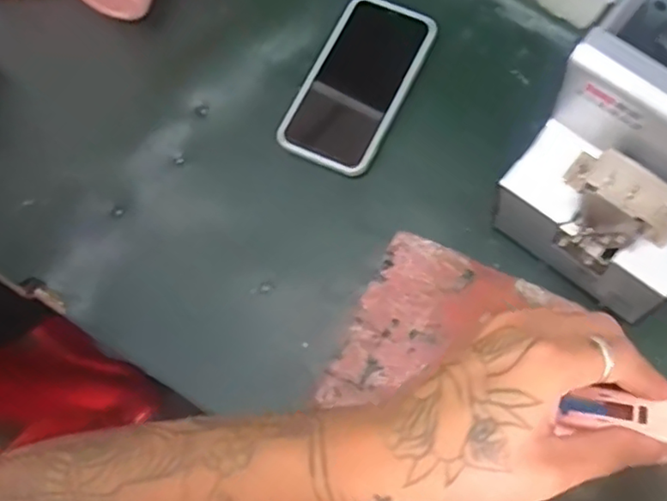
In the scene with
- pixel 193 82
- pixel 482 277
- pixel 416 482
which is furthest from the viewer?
pixel 193 82

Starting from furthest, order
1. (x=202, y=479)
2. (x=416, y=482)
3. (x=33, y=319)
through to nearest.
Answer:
(x=33, y=319) > (x=202, y=479) > (x=416, y=482)

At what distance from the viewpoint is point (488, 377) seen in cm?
26.7

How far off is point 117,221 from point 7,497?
233 millimetres

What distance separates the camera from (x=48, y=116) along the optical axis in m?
0.520

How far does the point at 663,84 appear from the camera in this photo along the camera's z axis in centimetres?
30.5

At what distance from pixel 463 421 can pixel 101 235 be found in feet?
1.115

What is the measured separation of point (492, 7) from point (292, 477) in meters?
0.394

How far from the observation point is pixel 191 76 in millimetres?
523

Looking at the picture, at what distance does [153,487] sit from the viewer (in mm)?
308

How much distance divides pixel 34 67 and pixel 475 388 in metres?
0.437

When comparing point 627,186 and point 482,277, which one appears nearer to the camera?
point 627,186

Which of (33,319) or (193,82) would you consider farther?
(33,319)

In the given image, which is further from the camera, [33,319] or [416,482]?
[33,319]

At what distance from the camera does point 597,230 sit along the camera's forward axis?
35.1 centimetres

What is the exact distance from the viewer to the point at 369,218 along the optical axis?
0.478 metres

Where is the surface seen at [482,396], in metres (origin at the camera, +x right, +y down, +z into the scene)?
(0.066, 0.064, 0.264)

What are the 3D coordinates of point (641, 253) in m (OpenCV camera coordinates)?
(0.184, 0.002, 0.348)

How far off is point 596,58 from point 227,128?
0.938 ft

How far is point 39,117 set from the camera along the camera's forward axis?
1.707 ft

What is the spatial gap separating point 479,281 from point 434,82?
0.577 feet

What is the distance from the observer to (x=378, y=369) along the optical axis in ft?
1.279

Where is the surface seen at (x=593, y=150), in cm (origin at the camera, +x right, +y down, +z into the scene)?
(16.2, -6.2, 37.1)
